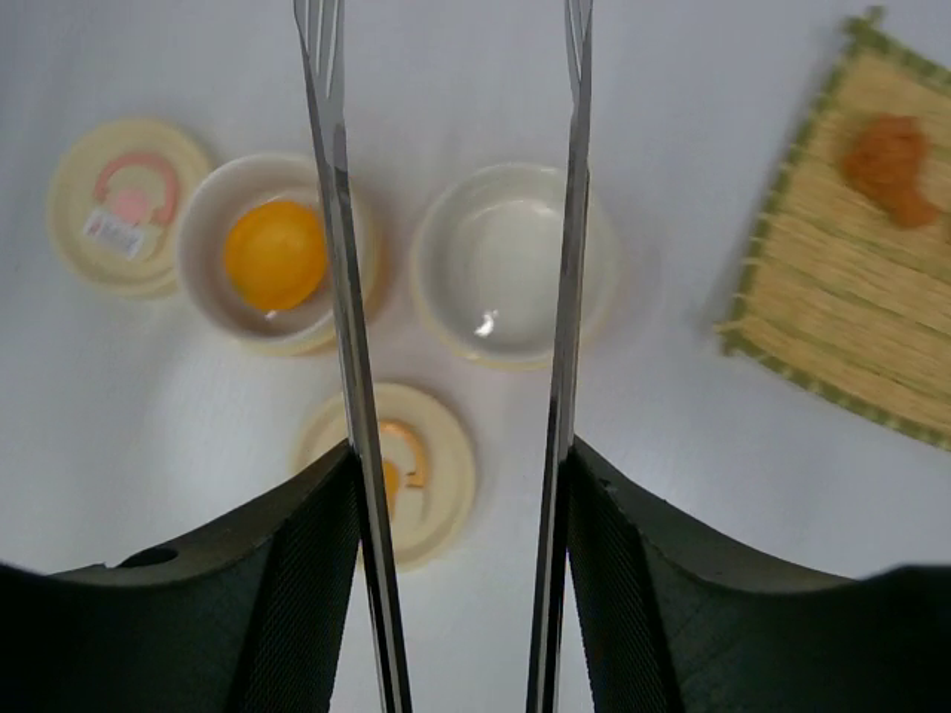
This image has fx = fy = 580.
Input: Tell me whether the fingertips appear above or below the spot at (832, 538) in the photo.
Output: The fingertips appear above the spot at (832, 538) in the photo.
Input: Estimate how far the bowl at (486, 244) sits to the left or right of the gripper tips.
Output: Looks like 0.4 in right.
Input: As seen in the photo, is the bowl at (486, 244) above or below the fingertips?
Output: The bowl at (486, 244) appears above the fingertips in the photo.
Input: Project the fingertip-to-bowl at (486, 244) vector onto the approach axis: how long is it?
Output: Approx. 8.0 in.
